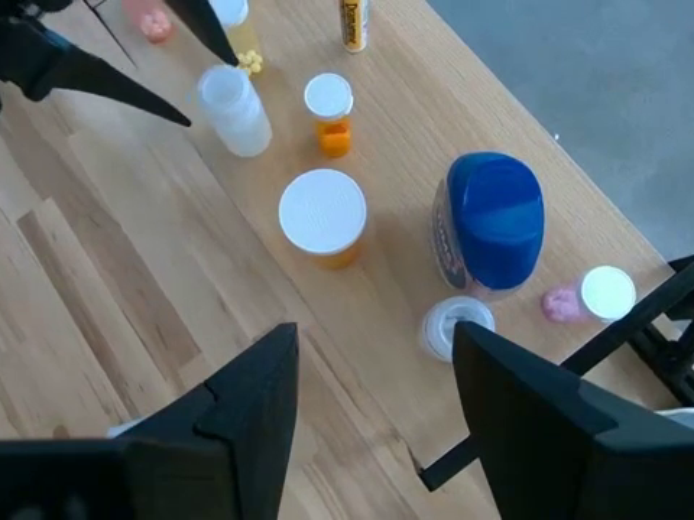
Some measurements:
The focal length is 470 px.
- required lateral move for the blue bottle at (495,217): Right.
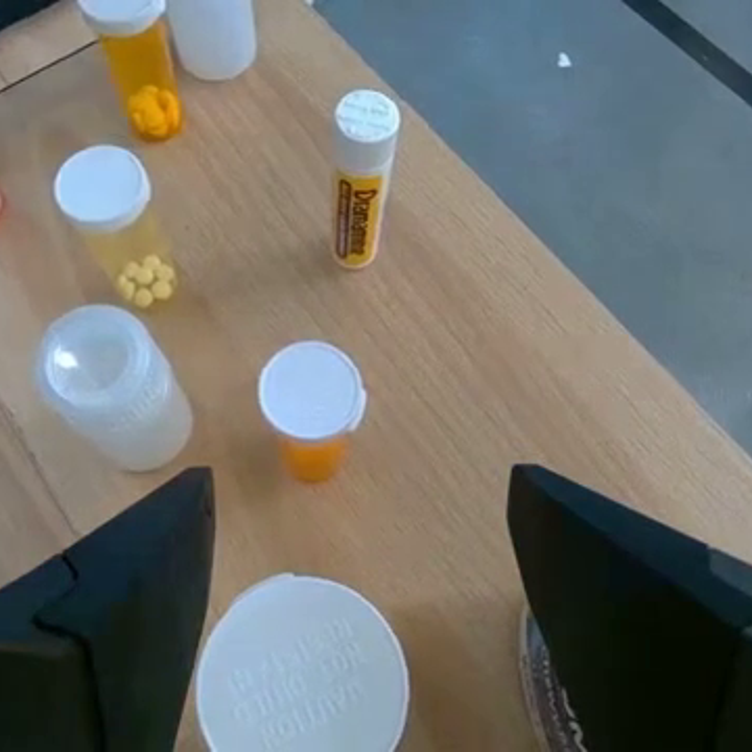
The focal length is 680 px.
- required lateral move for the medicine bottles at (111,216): Left.
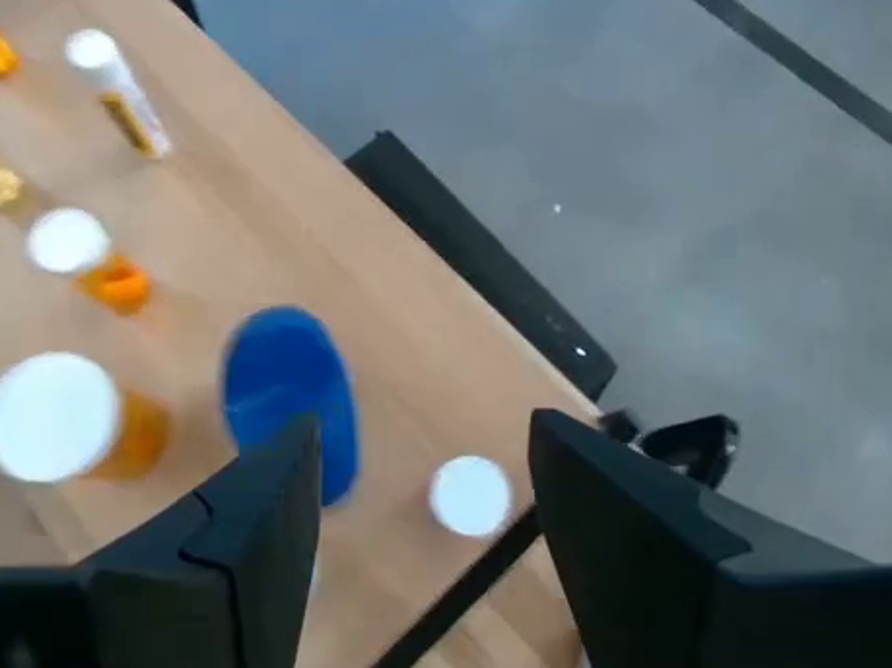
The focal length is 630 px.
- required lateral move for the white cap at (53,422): Left.
